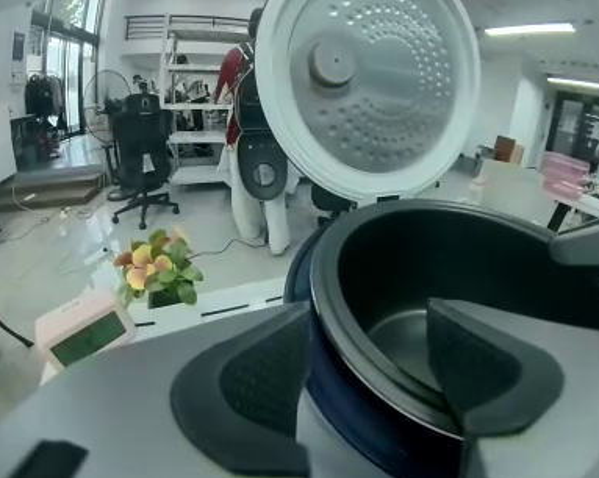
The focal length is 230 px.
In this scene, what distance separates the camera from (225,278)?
1.63 metres

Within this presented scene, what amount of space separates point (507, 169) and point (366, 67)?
1605mm

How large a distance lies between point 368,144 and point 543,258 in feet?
0.62

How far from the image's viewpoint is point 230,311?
0.39 meters

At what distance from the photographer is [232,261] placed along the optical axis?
177.9 cm

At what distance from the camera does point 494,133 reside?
3291 mm

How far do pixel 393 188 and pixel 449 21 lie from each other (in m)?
0.21

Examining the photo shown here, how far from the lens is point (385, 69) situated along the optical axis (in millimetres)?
180

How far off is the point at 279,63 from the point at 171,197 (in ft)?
9.42

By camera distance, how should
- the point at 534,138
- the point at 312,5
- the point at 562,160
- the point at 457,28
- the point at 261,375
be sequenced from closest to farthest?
the point at 261,375, the point at 312,5, the point at 457,28, the point at 562,160, the point at 534,138

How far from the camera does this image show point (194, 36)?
7.059ft

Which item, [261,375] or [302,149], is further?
[302,149]

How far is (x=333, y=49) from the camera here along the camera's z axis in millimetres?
157

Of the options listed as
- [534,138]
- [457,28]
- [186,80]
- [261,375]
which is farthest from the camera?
[534,138]

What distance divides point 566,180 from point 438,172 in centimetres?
183.8

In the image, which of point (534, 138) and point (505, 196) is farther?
point (534, 138)

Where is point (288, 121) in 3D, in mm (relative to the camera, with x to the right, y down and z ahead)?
(-13, -95, 180)

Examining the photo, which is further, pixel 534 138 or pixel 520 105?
pixel 534 138

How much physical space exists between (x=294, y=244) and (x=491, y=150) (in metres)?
4.39

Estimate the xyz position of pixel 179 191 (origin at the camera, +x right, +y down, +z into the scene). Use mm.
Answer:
(-1454, -516, 2789)

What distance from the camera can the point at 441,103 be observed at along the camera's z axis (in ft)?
0.69

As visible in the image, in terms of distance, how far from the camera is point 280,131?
0.18 m

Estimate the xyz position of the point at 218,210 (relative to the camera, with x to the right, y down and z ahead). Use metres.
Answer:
(-0.828, -0.274, 2.439)
